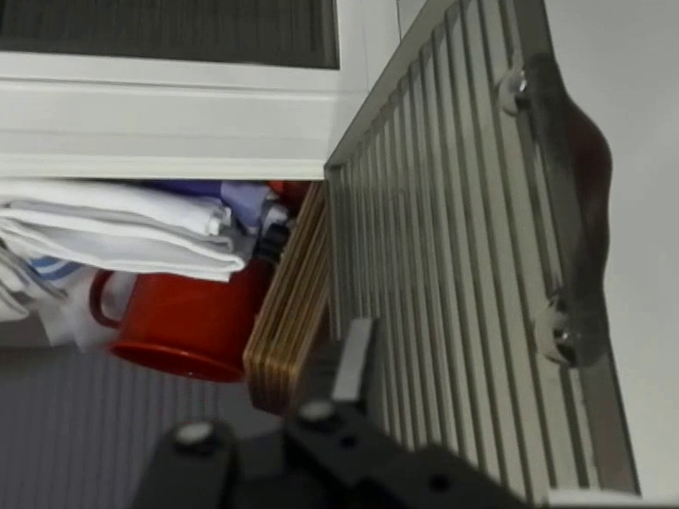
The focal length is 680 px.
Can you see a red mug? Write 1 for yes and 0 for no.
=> 1
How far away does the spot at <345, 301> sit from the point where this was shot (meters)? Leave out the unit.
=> 0.346
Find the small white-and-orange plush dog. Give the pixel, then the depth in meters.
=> not visible
